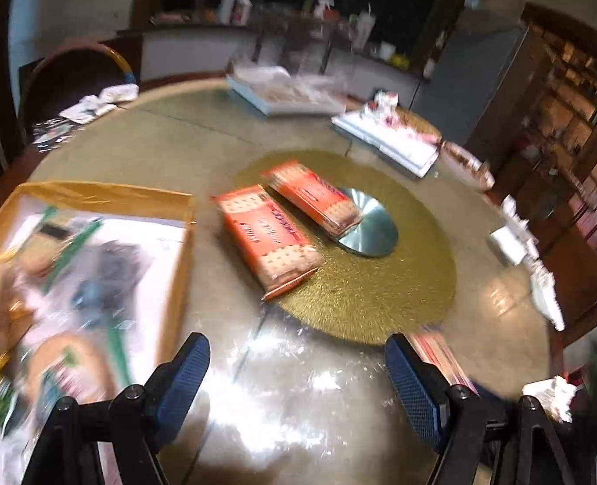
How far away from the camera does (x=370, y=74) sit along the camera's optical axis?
1.419 metres

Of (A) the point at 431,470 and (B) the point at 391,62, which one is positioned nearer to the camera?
(A) the point at 431,470

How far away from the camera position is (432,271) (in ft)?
1.048

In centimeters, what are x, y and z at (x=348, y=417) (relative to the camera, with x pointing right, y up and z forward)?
(4.4, -15.1, 19.8)

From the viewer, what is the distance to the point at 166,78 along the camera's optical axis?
600 mm

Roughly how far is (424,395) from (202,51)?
5.107ft

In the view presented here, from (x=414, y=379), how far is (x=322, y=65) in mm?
1599

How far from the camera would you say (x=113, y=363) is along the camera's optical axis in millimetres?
137

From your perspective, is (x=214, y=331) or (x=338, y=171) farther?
(x=338, y=171)

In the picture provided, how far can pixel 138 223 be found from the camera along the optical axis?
22.5 cm

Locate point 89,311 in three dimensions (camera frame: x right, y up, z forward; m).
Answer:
(-0.133, -0.041, 0.130)

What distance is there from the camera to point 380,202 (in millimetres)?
382

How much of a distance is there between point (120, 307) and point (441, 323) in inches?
13.18

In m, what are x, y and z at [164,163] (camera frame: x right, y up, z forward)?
(-0.191, 0.117, 0.345)

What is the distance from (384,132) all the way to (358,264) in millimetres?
389

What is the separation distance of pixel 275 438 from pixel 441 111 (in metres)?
1.823

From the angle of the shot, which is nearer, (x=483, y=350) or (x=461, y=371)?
(x=461, y=371)

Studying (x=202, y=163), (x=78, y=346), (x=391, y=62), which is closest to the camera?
(x=78, y=346)

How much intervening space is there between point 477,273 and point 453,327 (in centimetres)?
14.7

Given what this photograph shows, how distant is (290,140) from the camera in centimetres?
45.6

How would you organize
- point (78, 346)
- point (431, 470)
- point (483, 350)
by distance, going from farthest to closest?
point (483, 350) > point (431, 470) > point (78, 346)

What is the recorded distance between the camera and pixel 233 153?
15.57 inches

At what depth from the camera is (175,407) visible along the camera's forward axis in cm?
7.3
